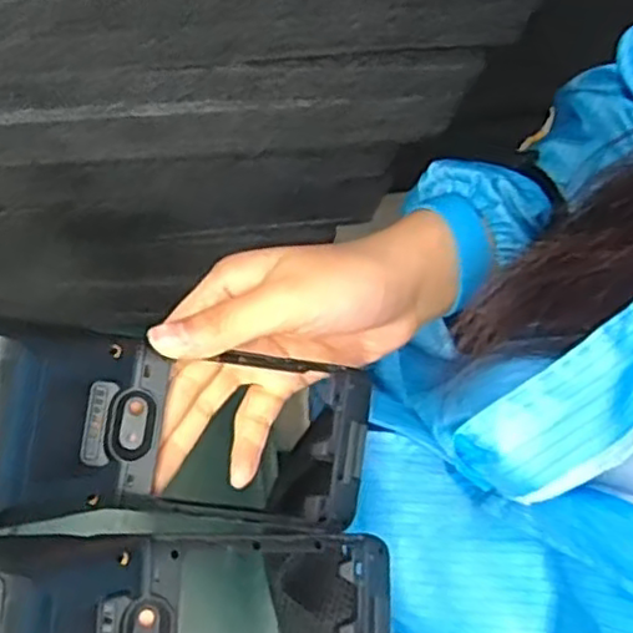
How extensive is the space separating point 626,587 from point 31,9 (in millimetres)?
307

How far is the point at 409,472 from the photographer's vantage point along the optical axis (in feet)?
1.411

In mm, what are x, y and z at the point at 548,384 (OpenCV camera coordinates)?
(83, 23, 303)

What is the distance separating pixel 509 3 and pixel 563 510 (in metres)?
0.211

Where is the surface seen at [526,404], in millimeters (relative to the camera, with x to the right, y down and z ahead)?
(76, 31, 307)

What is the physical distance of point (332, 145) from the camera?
1.395ft

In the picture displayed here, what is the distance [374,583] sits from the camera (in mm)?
336

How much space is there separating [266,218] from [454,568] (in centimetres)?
26.1

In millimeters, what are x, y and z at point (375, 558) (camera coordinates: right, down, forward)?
(22, 97, 336)

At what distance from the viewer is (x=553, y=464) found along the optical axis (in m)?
0.304

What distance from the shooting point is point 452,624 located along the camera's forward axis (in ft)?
1.299

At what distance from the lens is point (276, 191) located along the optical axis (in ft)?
1.613

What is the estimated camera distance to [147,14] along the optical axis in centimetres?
30.2

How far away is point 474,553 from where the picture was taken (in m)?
0.394

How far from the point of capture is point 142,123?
1.207 feet

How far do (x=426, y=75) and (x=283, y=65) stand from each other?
0.070m

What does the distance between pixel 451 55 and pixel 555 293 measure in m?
0.129
